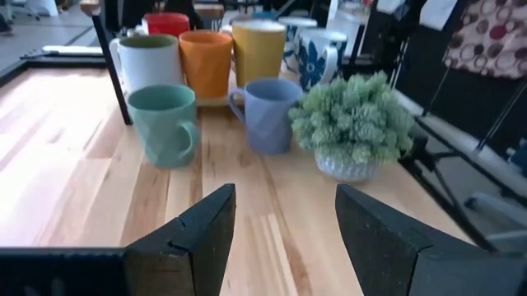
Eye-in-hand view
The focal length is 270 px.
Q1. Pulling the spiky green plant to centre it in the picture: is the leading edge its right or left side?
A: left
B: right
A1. A

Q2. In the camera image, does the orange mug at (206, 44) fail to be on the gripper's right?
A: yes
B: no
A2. A

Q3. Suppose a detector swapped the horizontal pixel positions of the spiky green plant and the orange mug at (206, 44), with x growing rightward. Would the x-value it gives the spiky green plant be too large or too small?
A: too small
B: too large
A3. A

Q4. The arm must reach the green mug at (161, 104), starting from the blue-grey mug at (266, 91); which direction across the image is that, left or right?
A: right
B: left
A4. B

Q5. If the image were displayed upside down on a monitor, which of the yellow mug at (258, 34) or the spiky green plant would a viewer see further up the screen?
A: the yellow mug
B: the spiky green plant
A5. B

